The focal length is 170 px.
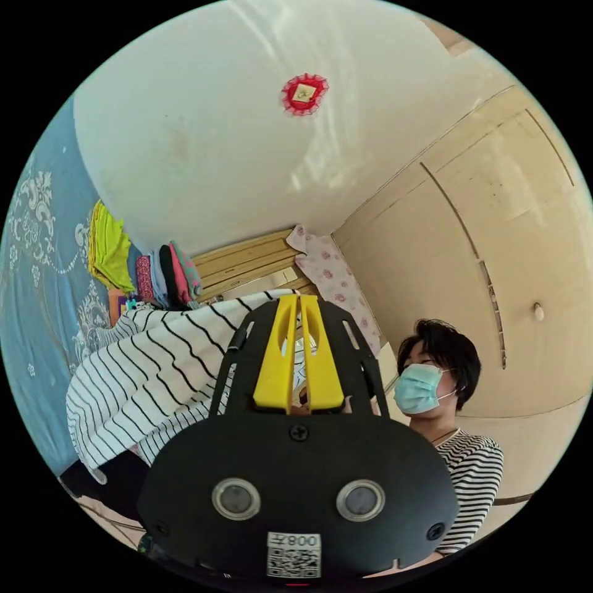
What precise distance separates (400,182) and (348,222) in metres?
1.260

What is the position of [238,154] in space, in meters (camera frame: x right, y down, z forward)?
(-0.480, -1.186, 1.061)

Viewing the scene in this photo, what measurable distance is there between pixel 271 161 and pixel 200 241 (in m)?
1.274

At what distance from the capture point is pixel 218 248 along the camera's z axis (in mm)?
2280

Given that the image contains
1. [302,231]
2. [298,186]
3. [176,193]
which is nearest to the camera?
[176,193]

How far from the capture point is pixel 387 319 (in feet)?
10.087

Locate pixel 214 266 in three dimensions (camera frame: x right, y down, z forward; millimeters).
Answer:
(-1160, -488, 2239)

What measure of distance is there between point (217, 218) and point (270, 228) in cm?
89.2

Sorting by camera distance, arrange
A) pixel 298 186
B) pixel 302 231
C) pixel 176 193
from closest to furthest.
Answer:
pixel 176 193
pixel 298 186
pixel 302 231

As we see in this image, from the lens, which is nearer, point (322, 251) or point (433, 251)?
point (433, 251)

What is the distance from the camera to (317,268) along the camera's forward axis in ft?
8.728

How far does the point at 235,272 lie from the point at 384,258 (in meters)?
2.459

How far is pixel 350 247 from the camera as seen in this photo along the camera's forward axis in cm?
327.4

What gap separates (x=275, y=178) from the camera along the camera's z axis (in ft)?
5.003

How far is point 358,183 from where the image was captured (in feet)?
6.965

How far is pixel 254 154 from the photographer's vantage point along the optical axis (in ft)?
3.679

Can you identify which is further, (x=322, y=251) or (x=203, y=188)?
(x=322, y=251)

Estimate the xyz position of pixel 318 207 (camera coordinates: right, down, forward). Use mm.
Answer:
(305, -1414, 2386)

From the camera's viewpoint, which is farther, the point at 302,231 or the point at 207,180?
the point at 302,231

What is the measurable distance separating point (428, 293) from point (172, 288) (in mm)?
3332

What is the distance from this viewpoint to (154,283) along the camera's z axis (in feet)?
3.712

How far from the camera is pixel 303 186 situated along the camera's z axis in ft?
5.977

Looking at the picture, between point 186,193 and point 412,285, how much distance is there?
3.229m
